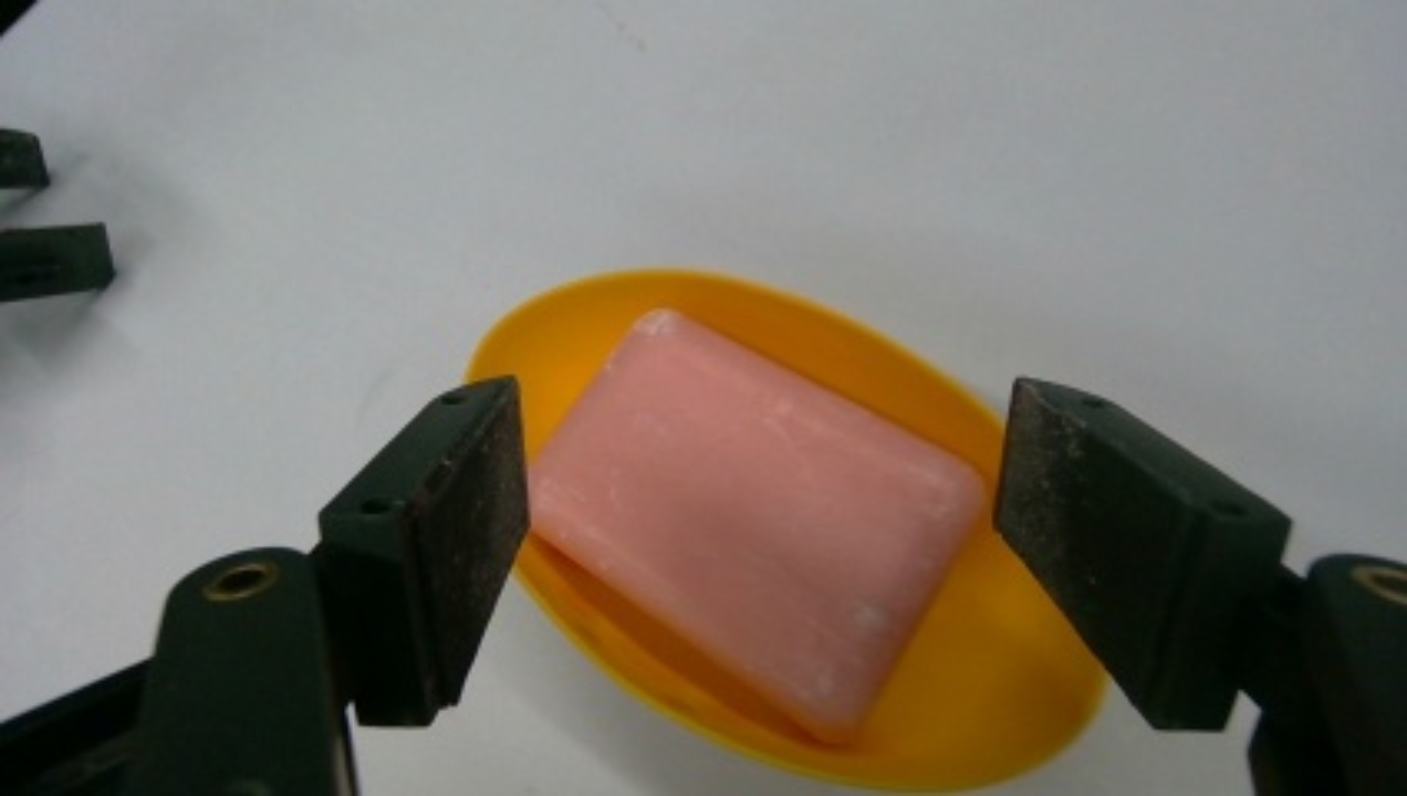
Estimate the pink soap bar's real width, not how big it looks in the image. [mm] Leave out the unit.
49

